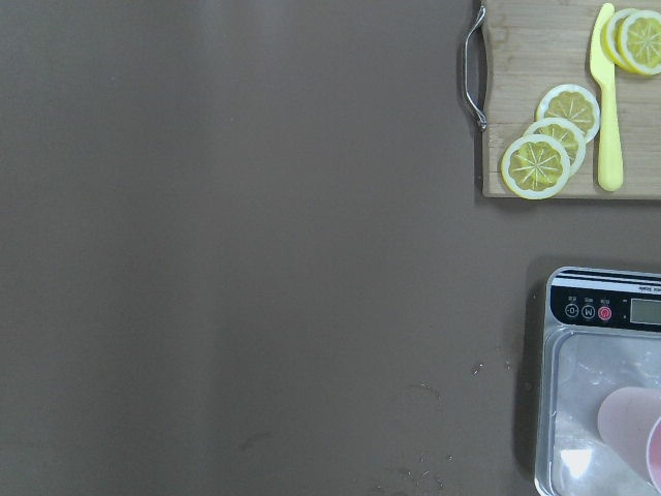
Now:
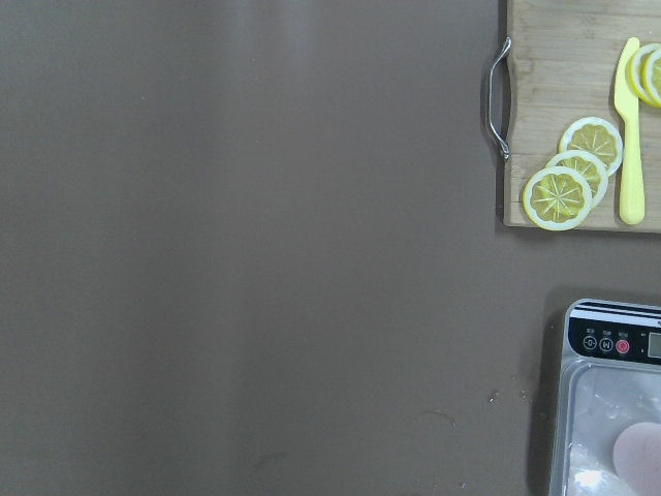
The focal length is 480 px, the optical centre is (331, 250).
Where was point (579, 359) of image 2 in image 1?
[562, 327]
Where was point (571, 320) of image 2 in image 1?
[553, 289]
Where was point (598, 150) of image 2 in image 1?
[575, 117]
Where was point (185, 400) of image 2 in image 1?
[167, 383]
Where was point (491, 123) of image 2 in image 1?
[467, 94]
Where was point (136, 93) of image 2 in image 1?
[106, 73]
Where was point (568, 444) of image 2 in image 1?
[553, 412]
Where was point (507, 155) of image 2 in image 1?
[484, 125]
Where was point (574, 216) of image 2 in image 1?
[553, 184]
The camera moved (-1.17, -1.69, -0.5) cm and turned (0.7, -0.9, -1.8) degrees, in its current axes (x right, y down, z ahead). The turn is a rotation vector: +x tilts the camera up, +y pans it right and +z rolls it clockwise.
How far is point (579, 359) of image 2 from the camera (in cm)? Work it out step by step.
In image 1: (562, 327)
Lens distortion: small
Corrected for the turn = (562, 327) rotated by (-0.7, 0.9, 1.8) degrees = (569, 341)
Shift in y = 341 - 359 = -18 px
Pixels from centre = 341 - 250 = 91 px
Depth = (focal length * move down - pixels from centre * move ahead) / shift = (480 * (-1.69) - 91 * (-0.5)) / (-18) = (-811.2 - (-45.5)) / (-18) = -765.7 / (-18) = 42.5 cm
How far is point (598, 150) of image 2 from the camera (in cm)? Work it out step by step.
In image 1: (575, 117)
Lens distortion: small
Corrected for the turn = (575, 117) rotated by (-0.7, 0.9, 1.8) degrees = (588, 130)
Shift in y = 130 - 150 = -20 px
Pixels from centre = 130 - 250 = -120 px
Depth = (focal length * move down - pixels from centre * move ahead) / shift = (480 * (-1.69) - (-120) * (-0.5)) / (-20) = (-811.2 - 60) / (-20) = -871.2 / (-20) = 43.6 cm
